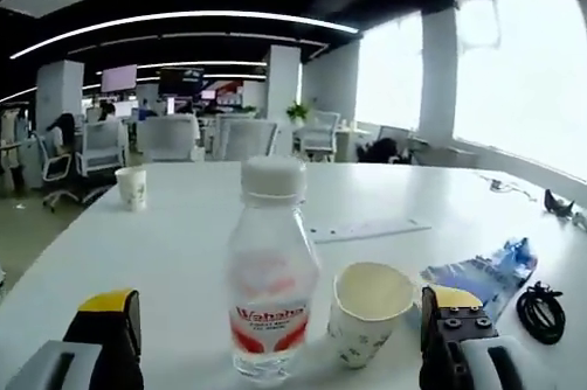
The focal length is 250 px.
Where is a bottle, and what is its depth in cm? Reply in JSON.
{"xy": [274, 266], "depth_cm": 11.1}
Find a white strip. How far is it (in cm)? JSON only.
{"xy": [185, 13], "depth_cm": 316.7}
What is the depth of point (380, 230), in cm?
43.7
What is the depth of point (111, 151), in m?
2.165
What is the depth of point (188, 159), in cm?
214.8
